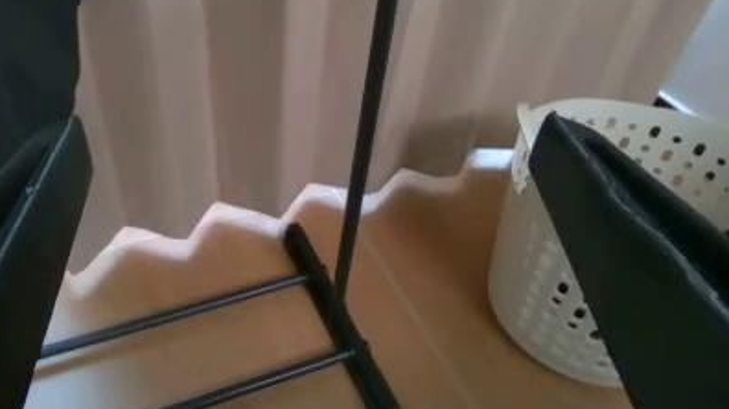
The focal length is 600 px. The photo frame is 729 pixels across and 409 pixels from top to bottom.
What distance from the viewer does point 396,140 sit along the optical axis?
48.01 inches

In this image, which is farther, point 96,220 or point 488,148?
point 488,148

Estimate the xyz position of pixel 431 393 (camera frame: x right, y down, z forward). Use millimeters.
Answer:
(99, 294, 993)

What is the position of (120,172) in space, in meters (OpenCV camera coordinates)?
(-0.411, -0.053, 0.963)

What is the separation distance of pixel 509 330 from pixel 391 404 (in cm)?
25.6

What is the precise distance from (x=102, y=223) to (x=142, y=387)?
0.288 metres

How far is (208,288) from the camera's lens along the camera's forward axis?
1063 millimetres

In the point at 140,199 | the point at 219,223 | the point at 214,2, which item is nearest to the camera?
the point at 214,2

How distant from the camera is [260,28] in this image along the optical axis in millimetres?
886

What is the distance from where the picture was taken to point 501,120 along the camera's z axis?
134.7 centimetres

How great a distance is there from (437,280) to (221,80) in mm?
539

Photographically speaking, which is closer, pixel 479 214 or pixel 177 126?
pixel 177 126

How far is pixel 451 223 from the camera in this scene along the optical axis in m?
1.276

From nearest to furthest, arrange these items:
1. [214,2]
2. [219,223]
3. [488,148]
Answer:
[214,2] < [219,223] < [488,148]

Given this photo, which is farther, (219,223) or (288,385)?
(219,223)

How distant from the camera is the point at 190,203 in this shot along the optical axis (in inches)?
41.31

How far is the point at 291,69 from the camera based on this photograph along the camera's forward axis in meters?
0.963

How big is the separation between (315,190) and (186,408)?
51.7 centimetres

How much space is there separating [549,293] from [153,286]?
2.132ft

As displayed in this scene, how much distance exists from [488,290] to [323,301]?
0.980 feet

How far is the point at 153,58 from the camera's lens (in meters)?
0.793

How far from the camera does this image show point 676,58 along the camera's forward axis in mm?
1434

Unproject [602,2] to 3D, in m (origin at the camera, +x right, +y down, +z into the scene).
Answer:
(0.453, -0.392, 1.215)
